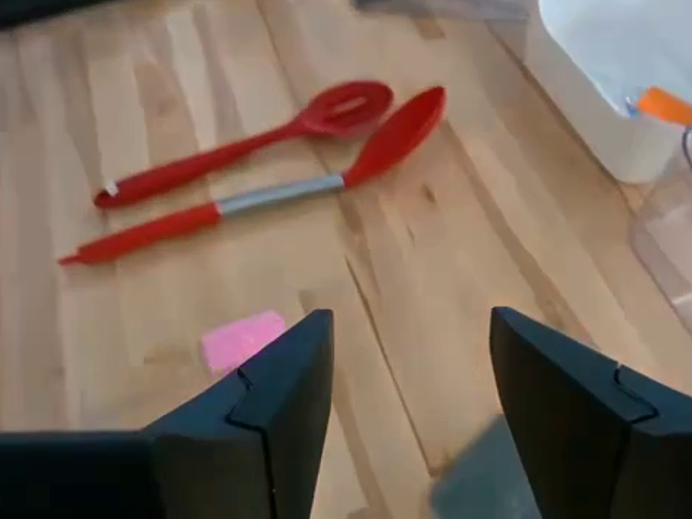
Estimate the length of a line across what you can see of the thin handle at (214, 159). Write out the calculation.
Real span ≈ 18.3 cm
Endpoints: (94, 203), (299, 128)
Span in pixels = √((299 − 94)² + (203 − 128)²) = 218 px
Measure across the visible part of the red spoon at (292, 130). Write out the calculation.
Real span ≈ 25.8 cm
Endpoints: (114, 207), (389, 89)
Span in pixels = √((389 − 114)² + (207 − 89)²) = 299 px
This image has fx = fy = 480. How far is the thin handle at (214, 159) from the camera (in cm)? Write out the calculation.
Depth = focal length × real span ÷ span in pixels = 480 × 18.3 ÷ 218 = 40.3 cm
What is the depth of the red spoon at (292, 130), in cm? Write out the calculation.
Depth = focal length × real span ÷ span in pixels = 480 × 25.8 ÷ 299 = 41.4 cm
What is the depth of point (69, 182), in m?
0.418
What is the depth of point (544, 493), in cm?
8.2
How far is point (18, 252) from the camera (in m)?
0.388
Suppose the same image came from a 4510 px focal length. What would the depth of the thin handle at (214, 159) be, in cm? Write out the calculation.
Depth = focal length × real span ÷ span in pixels = 4510 × 18.3 ÷ 218 = 378.6 cm
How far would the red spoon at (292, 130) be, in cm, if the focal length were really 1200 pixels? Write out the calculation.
Depth = focal length × real span ÷ span in pixels = 1200 × 25.8 ÷ 299 = 103.5 cm
